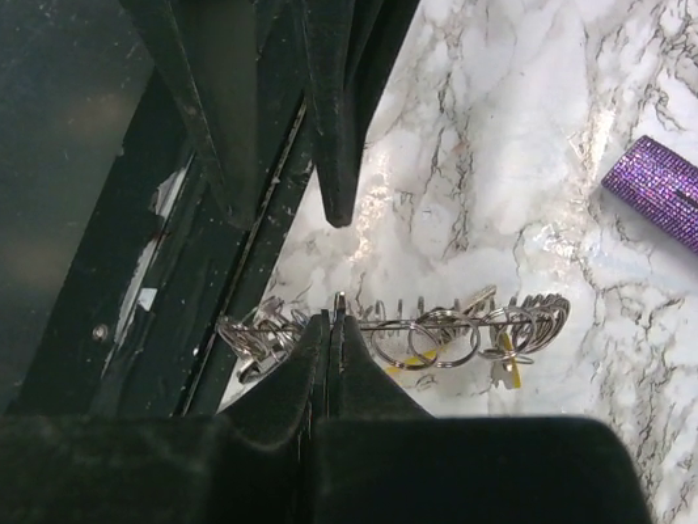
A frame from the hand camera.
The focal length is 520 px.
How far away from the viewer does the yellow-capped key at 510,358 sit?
That's 31.1 cm.
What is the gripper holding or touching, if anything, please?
It appears to be touching a wire strung with metal rings
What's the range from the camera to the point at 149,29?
The camera is 11.5 cm from the point at 149,29.
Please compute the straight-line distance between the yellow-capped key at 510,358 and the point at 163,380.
Looks like 23.5 cm.
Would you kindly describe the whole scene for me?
A dark gripper is seen from above a white, marble-patterned surface, beside a dark, scuffed panel on the left. Near the tips of its lower jaws is a long wire strung with many metal rings, with a few keys and yellow pieces among them. A purple, glittery object lies at the right edge.
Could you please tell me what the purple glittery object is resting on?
It is resting on a white surface with a grey marble pattern.
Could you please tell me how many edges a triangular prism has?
Nine edges
